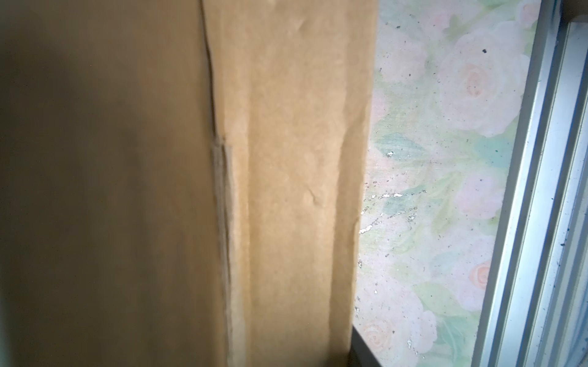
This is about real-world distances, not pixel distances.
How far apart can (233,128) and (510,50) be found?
0.956ft

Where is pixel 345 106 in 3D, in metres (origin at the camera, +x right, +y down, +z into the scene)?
(0.018, -0.026, 0.061)

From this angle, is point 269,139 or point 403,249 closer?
point 269,139

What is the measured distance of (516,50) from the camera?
198 millimetres

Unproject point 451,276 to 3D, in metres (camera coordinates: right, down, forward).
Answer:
(0.182, 0.078, 0.226)

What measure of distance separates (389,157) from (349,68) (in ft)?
0.586

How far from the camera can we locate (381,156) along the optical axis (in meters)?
0.215

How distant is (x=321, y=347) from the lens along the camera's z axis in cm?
6.8

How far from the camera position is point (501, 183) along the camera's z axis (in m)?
0.212

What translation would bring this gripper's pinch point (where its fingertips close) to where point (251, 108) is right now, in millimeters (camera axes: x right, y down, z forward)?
(-9, -76, -34)

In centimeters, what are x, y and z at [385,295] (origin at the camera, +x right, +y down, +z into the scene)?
(11.2, 10.1, 23.2)

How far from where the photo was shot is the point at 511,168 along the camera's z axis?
0.210 metres

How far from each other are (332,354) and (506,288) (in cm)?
27.6

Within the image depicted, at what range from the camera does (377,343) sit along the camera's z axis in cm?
23.9

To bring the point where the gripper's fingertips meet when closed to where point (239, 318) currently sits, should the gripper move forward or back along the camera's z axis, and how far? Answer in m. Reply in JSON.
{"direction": "back", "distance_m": 0.028}

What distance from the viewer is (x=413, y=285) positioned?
22.9 cm

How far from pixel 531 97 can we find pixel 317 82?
27.6 centimetres

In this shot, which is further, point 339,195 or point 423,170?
point 423,170

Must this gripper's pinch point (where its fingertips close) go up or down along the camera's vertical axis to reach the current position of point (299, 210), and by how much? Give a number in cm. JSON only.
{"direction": "up", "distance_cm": 4.8}

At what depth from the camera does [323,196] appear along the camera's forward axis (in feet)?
0.211

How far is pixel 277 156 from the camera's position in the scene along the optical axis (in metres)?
0.062

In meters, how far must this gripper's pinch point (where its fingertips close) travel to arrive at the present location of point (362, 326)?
0.190

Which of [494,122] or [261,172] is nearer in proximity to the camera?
[261,172]

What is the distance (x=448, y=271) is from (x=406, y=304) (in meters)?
0.056

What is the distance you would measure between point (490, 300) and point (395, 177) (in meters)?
0.167
